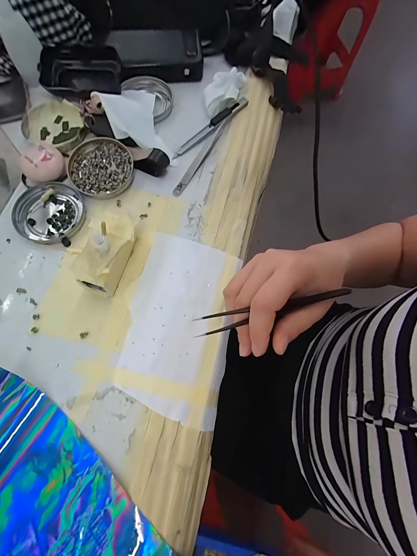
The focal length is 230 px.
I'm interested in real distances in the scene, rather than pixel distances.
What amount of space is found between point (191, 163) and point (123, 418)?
308 mm

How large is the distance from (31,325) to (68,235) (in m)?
0.108

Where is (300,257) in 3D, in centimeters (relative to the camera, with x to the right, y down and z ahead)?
(7.2, -1.5, 19.1)

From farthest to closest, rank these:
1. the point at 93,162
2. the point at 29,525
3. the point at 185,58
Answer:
the point at 185,58 → the point at 93,162 → the point at 29,525

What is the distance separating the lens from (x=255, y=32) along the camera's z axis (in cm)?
39.8

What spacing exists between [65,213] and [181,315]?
187mm

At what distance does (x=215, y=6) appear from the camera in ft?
1.380

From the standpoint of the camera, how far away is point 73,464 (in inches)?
7.06

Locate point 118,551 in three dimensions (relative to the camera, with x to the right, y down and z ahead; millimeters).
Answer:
(-73, 223, 157)

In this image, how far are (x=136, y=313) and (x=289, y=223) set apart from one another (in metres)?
1.058

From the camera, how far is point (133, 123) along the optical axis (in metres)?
0.308

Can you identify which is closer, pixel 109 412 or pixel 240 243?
pixel 109 412

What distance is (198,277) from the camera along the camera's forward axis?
0.255m

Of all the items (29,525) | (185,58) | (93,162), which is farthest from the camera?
(185,58)

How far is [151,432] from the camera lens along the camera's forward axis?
19.3 centimetres

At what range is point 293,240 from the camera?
1.165 m

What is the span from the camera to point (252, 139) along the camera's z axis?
13.20 inches

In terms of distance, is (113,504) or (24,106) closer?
(113,504)

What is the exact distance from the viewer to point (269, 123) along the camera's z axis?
35.3 centimetres

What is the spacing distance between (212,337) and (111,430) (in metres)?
0.131

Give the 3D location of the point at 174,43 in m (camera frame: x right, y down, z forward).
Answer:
(-0.054, -0.338, 0.366)

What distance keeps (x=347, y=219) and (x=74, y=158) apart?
7.036 feet

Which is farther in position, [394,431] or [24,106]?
[24,106]
